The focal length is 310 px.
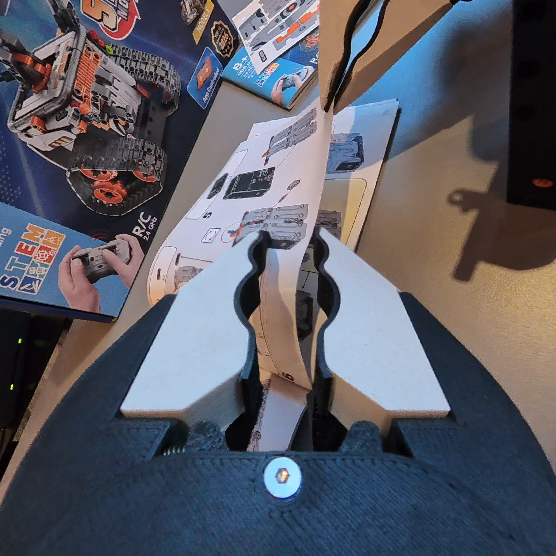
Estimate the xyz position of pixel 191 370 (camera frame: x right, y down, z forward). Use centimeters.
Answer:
(-2.0, 2.1, 7.5)

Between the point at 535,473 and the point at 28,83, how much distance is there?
0.988ft

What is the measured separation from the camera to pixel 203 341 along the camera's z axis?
3.21 inches

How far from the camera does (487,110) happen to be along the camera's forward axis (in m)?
0.156

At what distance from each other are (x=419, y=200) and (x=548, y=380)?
97mm

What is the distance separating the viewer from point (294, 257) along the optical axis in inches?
5.47

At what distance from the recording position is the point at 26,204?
0.220 meters

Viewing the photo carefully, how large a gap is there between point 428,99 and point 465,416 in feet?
0.609

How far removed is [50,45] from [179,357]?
25.2 centimetres

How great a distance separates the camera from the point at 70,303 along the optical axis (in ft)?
0.843

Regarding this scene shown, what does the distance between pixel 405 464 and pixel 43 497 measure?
2.37 inches

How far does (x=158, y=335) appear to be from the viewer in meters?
0.084

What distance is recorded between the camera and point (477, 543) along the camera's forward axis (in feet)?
0.145

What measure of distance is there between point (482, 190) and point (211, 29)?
29.8cm

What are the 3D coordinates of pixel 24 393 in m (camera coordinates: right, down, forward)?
(-0.264, 0.119, 0.349)

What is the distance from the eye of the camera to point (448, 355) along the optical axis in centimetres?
7.4

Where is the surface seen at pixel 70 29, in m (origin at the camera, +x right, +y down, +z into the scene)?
(-0.142, -0.172, 0.212)

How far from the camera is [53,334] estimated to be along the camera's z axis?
35.1cm
